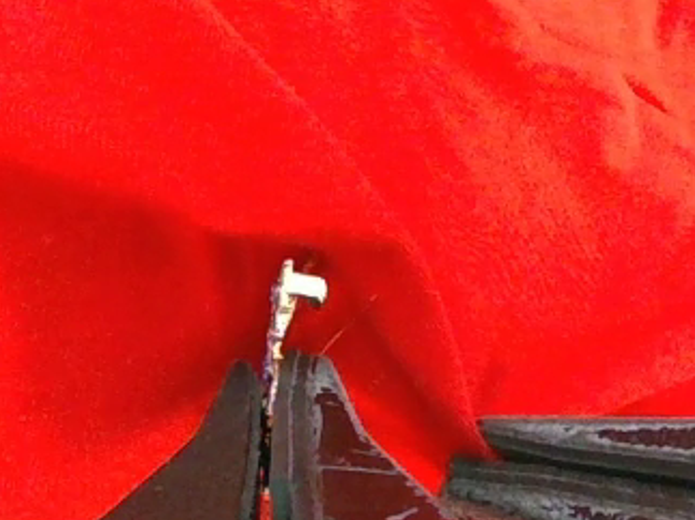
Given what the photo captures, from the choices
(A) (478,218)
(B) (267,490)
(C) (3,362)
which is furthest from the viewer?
(A) (478,218)

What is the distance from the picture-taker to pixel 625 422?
133 mm

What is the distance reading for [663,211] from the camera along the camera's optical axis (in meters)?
0.20

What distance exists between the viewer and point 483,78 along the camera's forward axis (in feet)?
0.61

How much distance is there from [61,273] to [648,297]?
0.404ft

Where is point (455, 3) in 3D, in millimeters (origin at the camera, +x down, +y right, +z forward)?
(-50, 21, 183)

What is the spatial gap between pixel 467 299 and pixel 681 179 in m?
0.06

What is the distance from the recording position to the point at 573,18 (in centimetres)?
19.9

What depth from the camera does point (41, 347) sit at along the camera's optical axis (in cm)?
14.8

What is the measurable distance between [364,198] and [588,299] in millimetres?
65

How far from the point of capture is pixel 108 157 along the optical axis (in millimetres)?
146

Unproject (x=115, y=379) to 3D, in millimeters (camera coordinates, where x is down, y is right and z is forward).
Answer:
(20, -39, 153)

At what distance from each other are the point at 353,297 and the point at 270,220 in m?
0.02

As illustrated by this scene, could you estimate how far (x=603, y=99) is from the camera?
195 mm

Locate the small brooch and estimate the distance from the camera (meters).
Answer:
(287, 295), 0.150 meters

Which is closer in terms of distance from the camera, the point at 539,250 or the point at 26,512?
the point at 26,512

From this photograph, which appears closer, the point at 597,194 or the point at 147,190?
the point at 147,190

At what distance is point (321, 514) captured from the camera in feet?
0.28
